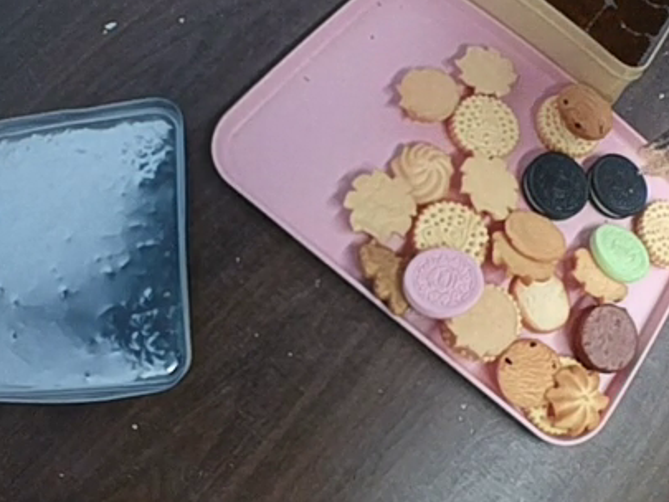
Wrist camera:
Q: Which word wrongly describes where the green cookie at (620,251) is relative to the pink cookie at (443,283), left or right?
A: left
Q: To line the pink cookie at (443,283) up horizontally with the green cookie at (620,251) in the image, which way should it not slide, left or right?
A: left
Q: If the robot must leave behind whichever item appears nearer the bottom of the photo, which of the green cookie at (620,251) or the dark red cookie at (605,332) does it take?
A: the green cookie
